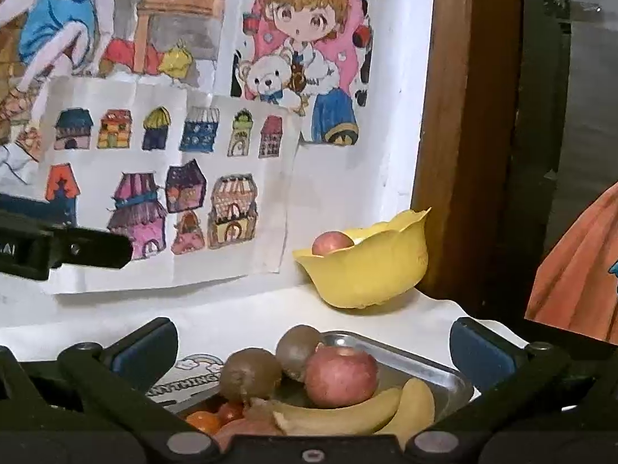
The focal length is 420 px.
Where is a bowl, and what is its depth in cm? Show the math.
Location: (385, 262)
Edge pixels: (313, 283), (426, 246)
Apparent size = sqrt((426 - 313)**2 + (283 - 246)**2) = 119 px
Actual size ~ 16.9 cm
Depth = focal length * actual size / apparent size = 420 * 16.9 / 119 = 59.6 cm
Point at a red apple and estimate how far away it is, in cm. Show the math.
Location: (341, 377)
Edge pixels: (305, 376), (377, 378)
Apparent size = sqrt((377 - 305)**2 + (378 - 376)**2) = 72 px
Actual size ~ 6.8 cm
Depth = focal length * actual size / apparent size = 420 * 6.8 / 72 = 39.7 cm
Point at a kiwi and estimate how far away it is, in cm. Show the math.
Location: (301, 341)
Edge pixels: (285, 373), (308, 325)
Apparent size = sqrt((308 - 285)**2 + (373 - 325)**2) = 53 px
Actual size ~ 5.8 cm
Depth = focal length * actual size / apparent size = 420 * 5.8 / 53 = 46.0 cm
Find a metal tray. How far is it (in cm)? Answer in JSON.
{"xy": [451, 389], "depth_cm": 43.1}
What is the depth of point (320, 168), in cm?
68.6
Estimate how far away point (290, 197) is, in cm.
65.9
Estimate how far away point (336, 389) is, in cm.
36.6
